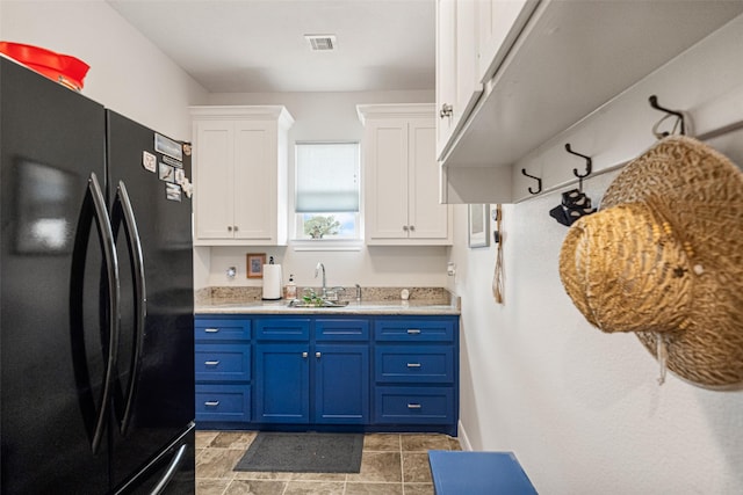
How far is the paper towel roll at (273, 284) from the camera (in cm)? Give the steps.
Endpoints: (272, 263), (272, 300)
Physical span ~ 31.3 cm
Span in pixels = 300 - 263 = 37 px
Focal length ~ 410 px
Distance from the camera = focal length * physical span / span in pixels = 410 * 31.3 / 37 = 346.8 cm
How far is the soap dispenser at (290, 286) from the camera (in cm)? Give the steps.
Endpoints: (291, 273), (290, 300)
Physical span ~ 23.1 cm
Span in pixels = sqrt((291 - 290)**2 + (300 - 273)**2) = 27 px
Distance from the camera = focal length * physical span / span in pixels = 410 * 23.1 / 27 = 350.8 cm
